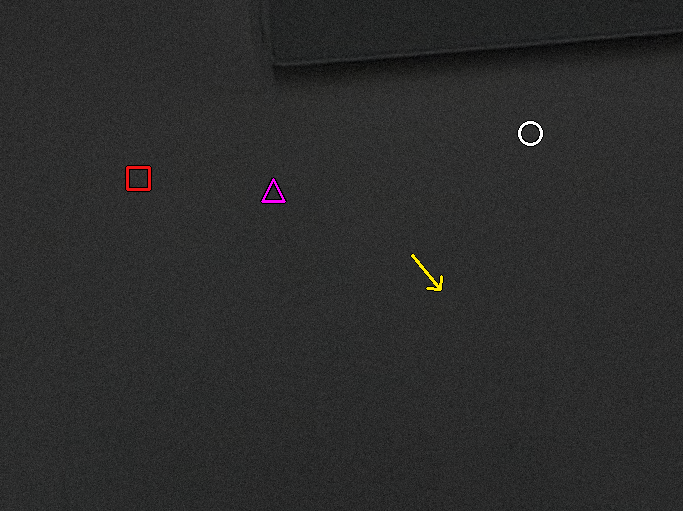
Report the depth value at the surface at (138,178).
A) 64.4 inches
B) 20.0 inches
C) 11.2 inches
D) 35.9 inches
B)
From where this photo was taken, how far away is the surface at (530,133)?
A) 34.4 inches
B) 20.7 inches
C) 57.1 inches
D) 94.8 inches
B)
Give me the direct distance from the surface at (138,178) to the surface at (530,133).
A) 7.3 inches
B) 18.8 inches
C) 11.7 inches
A)
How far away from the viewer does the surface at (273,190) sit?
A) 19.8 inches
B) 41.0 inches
A)
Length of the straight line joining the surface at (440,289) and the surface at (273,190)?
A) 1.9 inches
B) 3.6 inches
B)
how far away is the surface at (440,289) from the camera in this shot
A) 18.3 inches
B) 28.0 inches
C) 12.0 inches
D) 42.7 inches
A)
